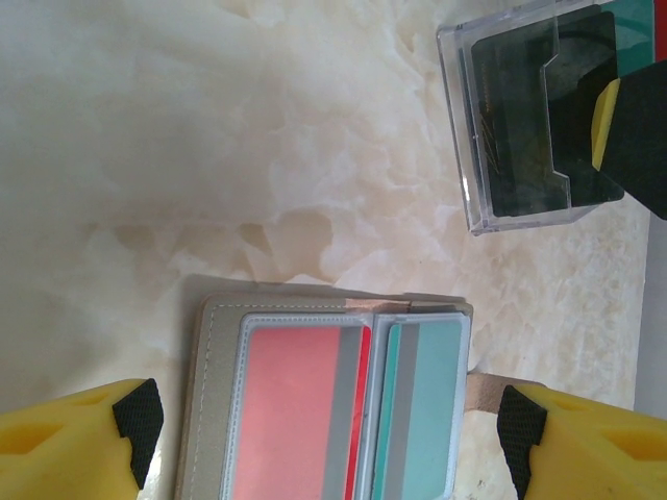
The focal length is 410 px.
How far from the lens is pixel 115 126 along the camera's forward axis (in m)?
0.104

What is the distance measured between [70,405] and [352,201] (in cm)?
11.6

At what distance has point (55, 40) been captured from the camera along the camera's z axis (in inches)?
3.72

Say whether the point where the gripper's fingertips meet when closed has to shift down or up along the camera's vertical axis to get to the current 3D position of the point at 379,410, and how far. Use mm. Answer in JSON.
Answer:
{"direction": "down", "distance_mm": 30}

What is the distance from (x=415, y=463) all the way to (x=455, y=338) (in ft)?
0.199

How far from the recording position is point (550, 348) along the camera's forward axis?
1.050ft

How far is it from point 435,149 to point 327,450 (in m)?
0.142

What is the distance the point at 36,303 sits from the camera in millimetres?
95

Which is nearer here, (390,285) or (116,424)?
(116,424)

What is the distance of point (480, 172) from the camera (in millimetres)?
224

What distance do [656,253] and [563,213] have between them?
475 millimetres

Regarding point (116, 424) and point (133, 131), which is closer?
point (116, 424)

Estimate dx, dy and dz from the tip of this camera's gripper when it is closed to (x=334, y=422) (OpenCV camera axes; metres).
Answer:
(0.002, 0.028, 0.057)

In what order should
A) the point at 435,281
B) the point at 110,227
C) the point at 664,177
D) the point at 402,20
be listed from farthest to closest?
the point at 435,281, the point at 402,20, the point at 664,177, the point at 110,227

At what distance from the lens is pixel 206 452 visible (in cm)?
11.9

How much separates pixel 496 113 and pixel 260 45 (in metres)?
0.135

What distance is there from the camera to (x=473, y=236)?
0.228 metres

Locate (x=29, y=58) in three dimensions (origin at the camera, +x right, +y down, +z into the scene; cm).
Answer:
(-6.7, -4.4, 9.2)

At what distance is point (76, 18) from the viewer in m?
0.097

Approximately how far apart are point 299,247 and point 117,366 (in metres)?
0.068

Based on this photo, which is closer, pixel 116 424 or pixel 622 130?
pixel 116 424

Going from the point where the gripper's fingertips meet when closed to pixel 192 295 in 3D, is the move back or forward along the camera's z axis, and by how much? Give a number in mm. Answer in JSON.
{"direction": "forward", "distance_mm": 27}

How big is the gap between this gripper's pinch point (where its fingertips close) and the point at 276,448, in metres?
0.053

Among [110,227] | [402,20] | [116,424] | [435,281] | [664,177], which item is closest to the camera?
[116,424]

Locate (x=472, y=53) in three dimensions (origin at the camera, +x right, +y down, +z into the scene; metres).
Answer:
(0.074, -0.102, 0.207)

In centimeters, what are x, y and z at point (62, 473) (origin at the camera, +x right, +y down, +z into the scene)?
(-4.0, 3.3, 6.1)

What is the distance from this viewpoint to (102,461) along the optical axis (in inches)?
2.82
